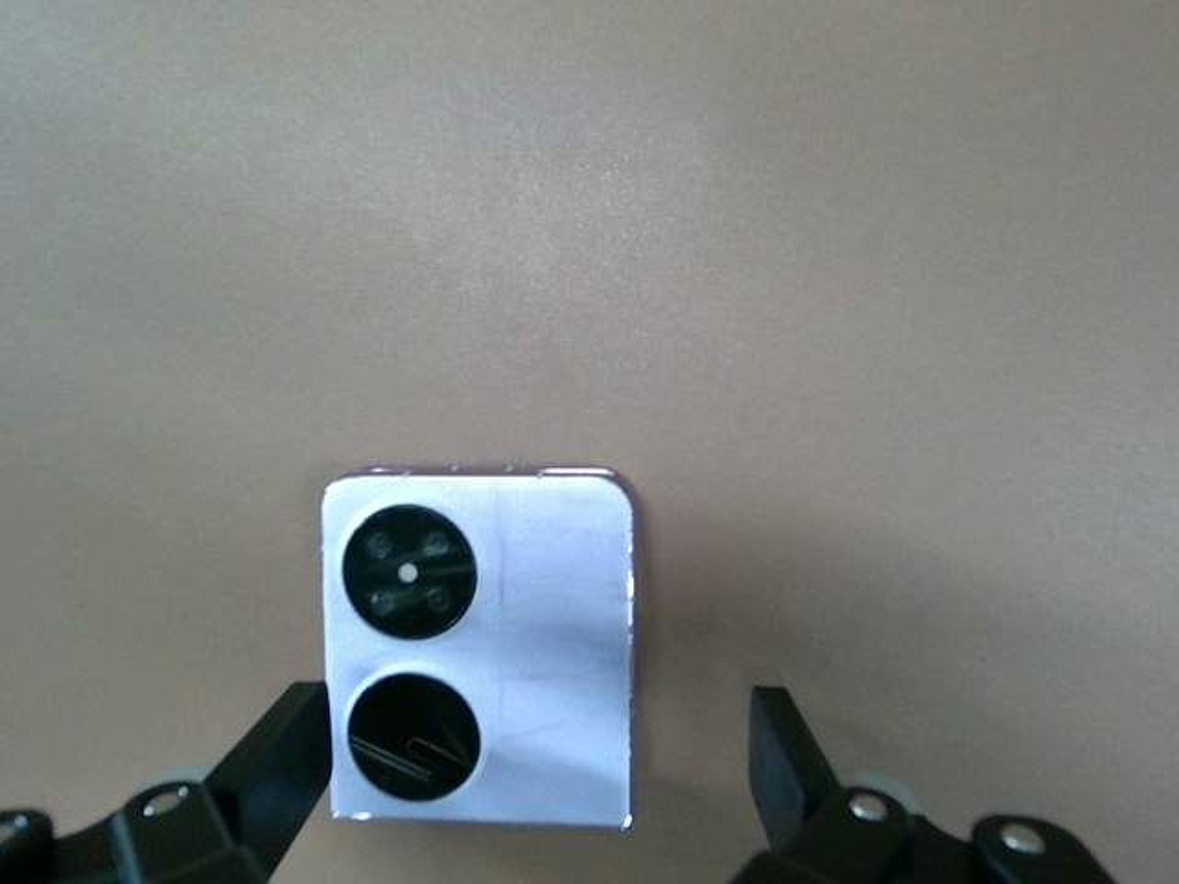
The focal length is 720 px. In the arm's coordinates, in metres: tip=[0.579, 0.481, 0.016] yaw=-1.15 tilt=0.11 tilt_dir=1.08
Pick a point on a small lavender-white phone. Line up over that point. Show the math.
Small lavender-white phone: pixel (485, 636)
Where the gripper would land: (549, 696)
Offset right in the picture ≈ -0.015 m
Offset up in the picture ≈ 0.015 m
Picture right, in the arm's axes = (cos(yaw), sin(yaw)) = (cos(-1.15), sin(-1.15)) = (0.408, -0.913)
Picture up, in the arm's axes = (-sin(yaw), cos(yaw)) = (0.913, 0.408)
Move = offset right · picture right + offset up · picture up = -0.015 · (0.408, -0.913) + 0.015 · (0.913, 0.408) = (0.008, 0.020) m
Goal = tip + move = (0.579, 0.481) + (0.008, 0.020) = (0.587, 0.501) m
Length of the move = √(0.008² + 0.020²) = 0.022 m
Lined up before the move (within 0.02 m)? 0.022 ≥ 0.02, so no
